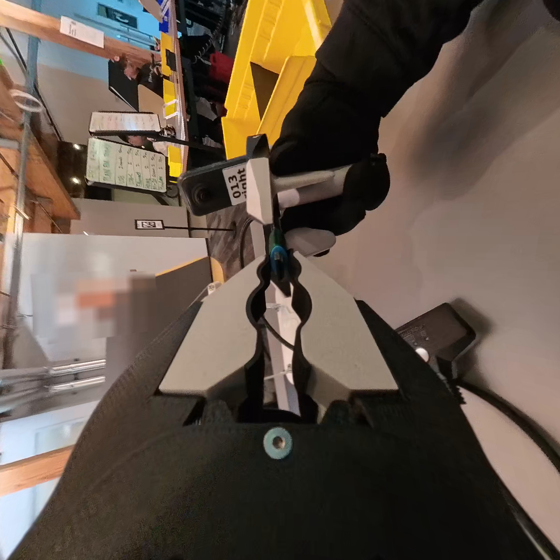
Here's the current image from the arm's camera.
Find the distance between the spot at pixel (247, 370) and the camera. That's 2.7 inches.
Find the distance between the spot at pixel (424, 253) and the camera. That's 9.9 inches.
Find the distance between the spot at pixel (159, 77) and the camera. That's 103.2 inches.
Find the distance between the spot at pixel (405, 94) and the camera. That's 10.3 inches.
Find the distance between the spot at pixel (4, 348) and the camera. That's 123.9 inches.
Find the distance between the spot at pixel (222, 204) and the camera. That's 10.2 inches.
